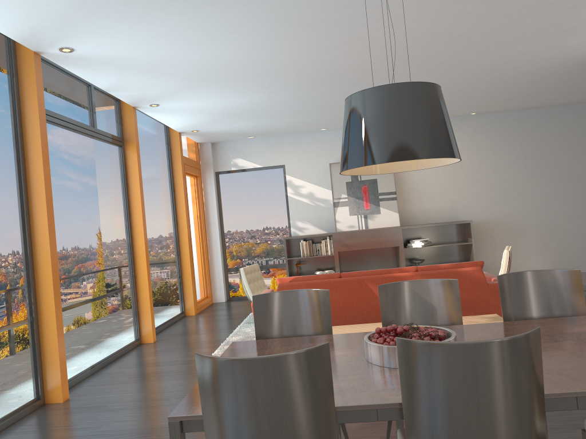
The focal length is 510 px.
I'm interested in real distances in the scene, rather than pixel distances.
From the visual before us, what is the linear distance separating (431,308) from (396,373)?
1.05 metres

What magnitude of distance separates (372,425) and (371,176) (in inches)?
263

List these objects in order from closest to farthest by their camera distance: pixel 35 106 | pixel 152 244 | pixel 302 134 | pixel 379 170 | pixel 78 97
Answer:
pixel 379 170 → pixel 35 106 → pixel 78 97 → pixel 152 244 → pixel 302 134

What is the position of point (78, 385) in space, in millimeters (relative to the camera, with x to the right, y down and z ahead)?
(-2105, 1676, 4984)

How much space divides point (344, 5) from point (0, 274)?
3573mm

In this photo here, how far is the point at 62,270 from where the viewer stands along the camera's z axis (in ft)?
16.5

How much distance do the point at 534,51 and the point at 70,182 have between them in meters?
5.46

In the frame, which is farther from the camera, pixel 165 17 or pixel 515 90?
pixel 515 90

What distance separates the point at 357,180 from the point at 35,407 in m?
6.73

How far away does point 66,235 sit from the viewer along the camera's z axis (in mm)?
5167

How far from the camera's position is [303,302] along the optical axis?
319cm

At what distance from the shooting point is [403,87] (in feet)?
7.17

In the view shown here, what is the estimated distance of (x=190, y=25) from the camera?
4311 millimetres

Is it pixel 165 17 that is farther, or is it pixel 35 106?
pixel 35 106

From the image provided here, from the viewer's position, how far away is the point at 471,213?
966 cm

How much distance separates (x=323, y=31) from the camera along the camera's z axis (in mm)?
4727

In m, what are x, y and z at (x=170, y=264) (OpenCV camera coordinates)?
(-1.99, 0.81, 8.22)

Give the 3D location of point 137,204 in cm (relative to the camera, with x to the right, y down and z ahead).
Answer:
(-207, -13, 673)

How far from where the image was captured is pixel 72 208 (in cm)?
534

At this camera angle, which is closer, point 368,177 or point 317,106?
point 317,106

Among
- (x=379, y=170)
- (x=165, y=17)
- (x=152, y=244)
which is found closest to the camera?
(x=379, y=170)

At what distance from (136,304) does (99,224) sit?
1321 mm

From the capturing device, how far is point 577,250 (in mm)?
9487
